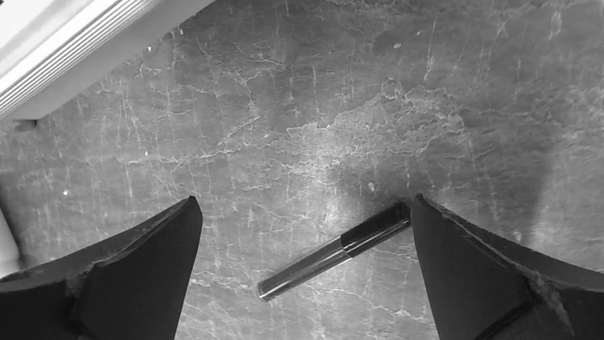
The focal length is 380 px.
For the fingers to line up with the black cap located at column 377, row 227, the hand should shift 4 cm to the right.
